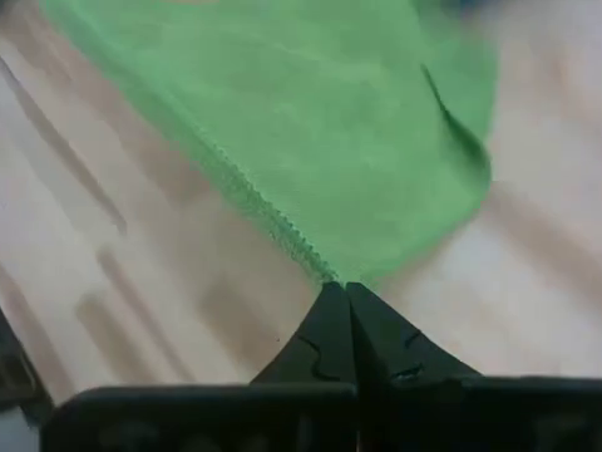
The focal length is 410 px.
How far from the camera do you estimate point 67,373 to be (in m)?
0.35

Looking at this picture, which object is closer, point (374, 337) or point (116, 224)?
point (374, 337)

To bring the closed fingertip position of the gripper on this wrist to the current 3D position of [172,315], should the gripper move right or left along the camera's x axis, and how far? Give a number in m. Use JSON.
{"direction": "left", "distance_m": 0.121}

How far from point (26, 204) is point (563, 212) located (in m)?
0.50

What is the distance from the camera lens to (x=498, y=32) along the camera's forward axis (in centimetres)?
38.4

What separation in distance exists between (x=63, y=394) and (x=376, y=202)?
31.3 centimetres

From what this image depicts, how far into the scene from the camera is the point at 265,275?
34.9 centimetres

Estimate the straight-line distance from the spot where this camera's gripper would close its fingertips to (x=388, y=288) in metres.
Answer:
0.23

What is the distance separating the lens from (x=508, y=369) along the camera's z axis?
11.65 inches

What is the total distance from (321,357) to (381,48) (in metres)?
0.37

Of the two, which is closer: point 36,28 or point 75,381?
point 75,381

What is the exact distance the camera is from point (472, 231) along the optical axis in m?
0.33

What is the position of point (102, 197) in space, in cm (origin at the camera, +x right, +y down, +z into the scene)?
(-19.6, -2.8, 40.0)

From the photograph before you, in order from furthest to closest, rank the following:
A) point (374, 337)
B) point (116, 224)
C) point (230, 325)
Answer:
point (116, 224)
point (230, 325)
point (374, 337)

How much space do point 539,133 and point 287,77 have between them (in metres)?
0.22

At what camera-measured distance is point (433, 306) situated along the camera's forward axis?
0.32 meters

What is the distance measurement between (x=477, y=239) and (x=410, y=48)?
0.19 m

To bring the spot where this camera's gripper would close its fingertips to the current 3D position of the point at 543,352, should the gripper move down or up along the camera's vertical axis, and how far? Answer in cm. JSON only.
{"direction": "down", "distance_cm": 7.3}

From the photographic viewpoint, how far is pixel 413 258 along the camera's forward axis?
1.087 ft

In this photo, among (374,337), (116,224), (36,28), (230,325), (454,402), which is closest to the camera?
(454,402)

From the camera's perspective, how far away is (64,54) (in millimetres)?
470

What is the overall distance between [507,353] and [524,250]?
0.08 m

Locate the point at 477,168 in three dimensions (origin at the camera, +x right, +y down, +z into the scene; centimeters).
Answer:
(14.9, -4.8, 34.4)

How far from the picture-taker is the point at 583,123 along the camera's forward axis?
0.34m

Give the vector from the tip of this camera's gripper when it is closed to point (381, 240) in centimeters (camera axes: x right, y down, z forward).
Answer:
(5.5, -0.7, 22.4)

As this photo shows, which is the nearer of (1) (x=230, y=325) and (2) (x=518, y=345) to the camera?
(2) (x=518, y=345)

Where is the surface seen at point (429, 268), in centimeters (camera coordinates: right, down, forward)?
(10.3, 3.4, 32.8)
